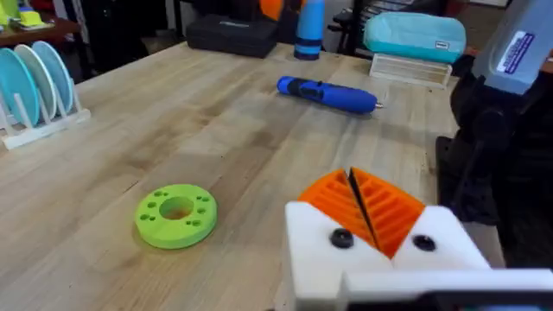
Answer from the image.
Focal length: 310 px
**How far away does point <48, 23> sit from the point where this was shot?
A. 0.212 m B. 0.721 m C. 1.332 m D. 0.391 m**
C

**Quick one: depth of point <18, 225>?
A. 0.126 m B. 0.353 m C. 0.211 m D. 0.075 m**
B

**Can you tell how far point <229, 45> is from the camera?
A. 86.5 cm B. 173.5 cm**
A

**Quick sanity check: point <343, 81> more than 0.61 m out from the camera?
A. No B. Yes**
B

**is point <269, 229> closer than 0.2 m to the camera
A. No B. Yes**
A

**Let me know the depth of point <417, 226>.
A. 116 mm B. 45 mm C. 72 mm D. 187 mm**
A

